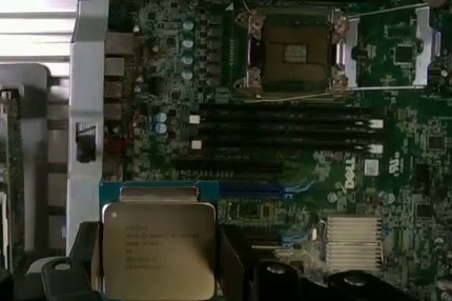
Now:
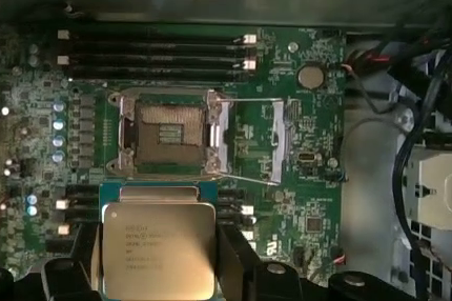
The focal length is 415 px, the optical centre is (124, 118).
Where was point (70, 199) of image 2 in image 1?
[200, 116]
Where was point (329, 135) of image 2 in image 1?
[451, 54]
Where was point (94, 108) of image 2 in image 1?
[221, 28]
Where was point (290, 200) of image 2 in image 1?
[412, 118]
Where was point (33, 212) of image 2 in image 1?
[162, 129]
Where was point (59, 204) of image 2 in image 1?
[192, 119]
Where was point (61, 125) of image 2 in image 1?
[191, 44]
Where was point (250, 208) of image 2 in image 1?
[380, 122]
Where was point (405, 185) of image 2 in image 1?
out of view
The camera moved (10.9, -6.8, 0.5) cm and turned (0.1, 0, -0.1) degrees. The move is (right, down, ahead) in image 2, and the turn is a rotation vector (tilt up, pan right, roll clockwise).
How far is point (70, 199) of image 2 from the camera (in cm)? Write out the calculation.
Same point in image 1: (200, 116)
Lens distortion: small
With the camera's turn undone = (200, 116) rotated by (-0.1, 0, 0.1) degrees = (200, 117)
Disparity in x = 200 - 70 = 130 px
Pixels from centre = 200 - 124 = 76 px
Depth = (focal length · move right - pixels from centre · move ahead) / disparity = (415 · 10.9 - 76 · 0.5) / 130 = (4523.5 - 38) / 130 = 4485.5 / 130 = 34.5 cm
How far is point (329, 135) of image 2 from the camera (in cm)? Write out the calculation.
Same point in image 1: (451, 54)
Lens distortion: too large to triangulate
Depth by eye ≈ 34.6 cm
